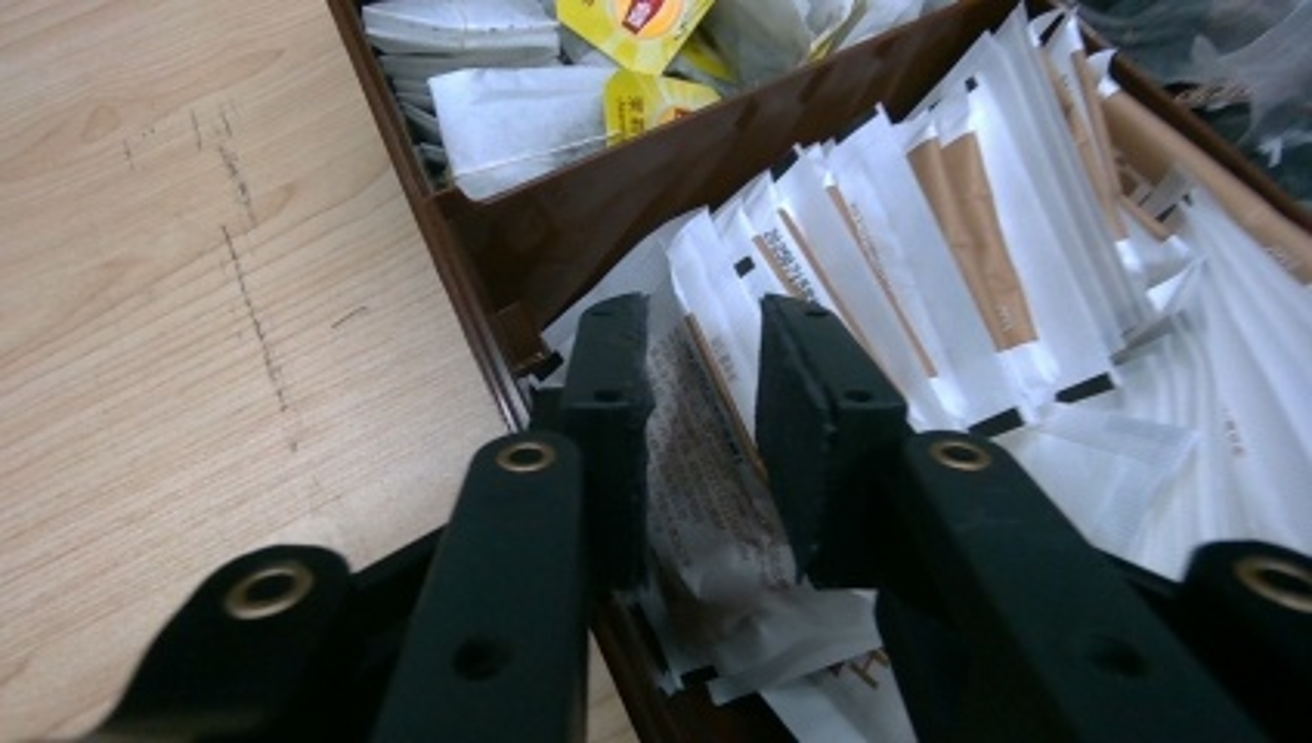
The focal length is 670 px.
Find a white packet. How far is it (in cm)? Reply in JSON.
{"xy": [521, 116], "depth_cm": 13.5}
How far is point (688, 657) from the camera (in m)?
0.106
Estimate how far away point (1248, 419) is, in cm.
9.3
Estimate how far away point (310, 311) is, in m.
0.172
